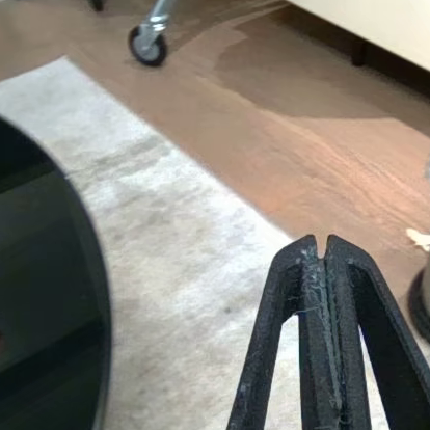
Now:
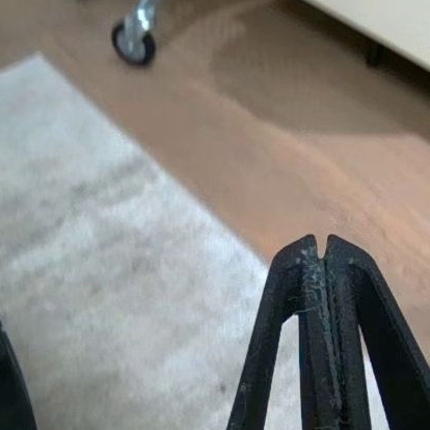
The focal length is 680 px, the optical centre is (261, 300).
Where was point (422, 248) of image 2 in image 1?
[399, 205]
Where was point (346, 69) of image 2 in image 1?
[335, 67]
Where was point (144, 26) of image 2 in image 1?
[158, 29]
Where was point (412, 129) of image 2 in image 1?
[392, 114]
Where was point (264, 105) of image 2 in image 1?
[263, 96]
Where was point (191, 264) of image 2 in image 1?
[200, 218]
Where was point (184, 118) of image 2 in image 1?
[192, 107]
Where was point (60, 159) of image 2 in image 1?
[84, 139]
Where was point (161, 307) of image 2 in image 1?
[174, 251]
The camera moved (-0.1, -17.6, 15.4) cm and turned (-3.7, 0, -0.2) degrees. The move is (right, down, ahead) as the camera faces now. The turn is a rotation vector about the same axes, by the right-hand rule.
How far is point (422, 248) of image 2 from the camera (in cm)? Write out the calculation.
Same point in image 1: (399, 205)
Lens distortion: small
Corrected for the turn = (399, 205) rotated by (3.7, 0, 0.2) degrees = (401, 160)
Shift in y = 160 - 248 = -88 px
Pixels from centre = 160 - 300 = -140 px
Depth = (focal length · move down - pixels from centre · move ahead) / shift = (680 · (-17.6) - (-140) · 15.4) / (-88) = (-11968 - (-2156)) / (-88) = -9812 / (-88) = 111.5 cm
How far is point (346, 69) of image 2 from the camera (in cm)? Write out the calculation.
Same point in image 1: (335, 67)
Lens distortion: small
Corrected for the turn = (335, 67) rotated by (3.7, 0, 0.2) degrees = (338, 17)
Shift in y = 17 - 69 = -52 px
Pixels from centre = 17 - 300 = -283 px
Depth = (focal length · move down - pixels from centre · move ahead) / shift = (680 · (-17.6) - (-283) · 15.4) / (-52) = (-11968 - (-4358.2)) / (-52) = -7609.8 / (-52) = 146.3 cm
